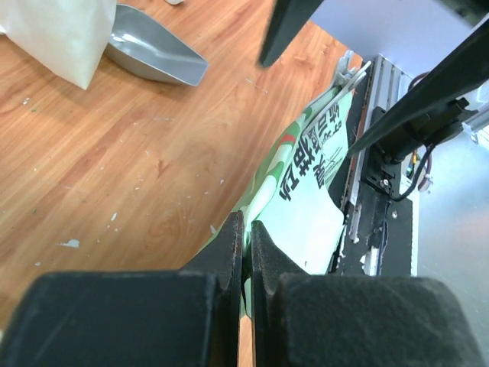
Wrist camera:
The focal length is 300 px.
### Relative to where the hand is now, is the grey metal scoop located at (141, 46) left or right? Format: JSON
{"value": "left"}

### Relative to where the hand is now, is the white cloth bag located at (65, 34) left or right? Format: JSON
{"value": "left"}

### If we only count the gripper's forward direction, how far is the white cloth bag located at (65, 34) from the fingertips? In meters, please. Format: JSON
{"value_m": 0.164}

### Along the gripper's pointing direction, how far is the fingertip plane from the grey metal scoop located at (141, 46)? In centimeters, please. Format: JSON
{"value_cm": 30.7}

